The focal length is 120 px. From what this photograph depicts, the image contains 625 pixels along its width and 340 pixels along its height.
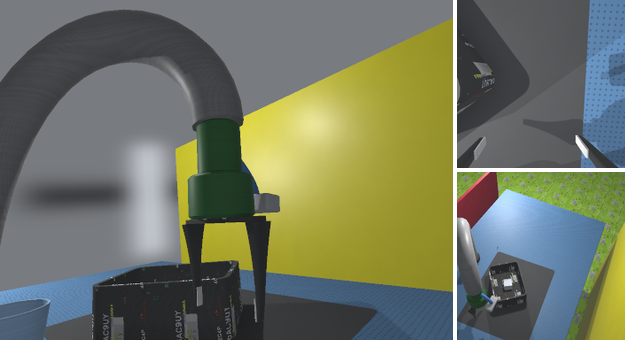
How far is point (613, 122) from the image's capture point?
0.626 ft

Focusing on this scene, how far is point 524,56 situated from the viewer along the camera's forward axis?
0.543ft

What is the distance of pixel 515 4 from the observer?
0.510 feet

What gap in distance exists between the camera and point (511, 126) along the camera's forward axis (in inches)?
7.00

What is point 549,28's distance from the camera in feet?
0.54

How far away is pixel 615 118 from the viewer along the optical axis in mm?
190

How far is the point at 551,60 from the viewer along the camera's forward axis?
6.68 inches

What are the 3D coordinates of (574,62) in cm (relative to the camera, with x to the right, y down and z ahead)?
(4.6, -3.2, 17.3)

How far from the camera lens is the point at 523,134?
181 millimetres

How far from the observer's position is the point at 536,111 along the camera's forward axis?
0.18m
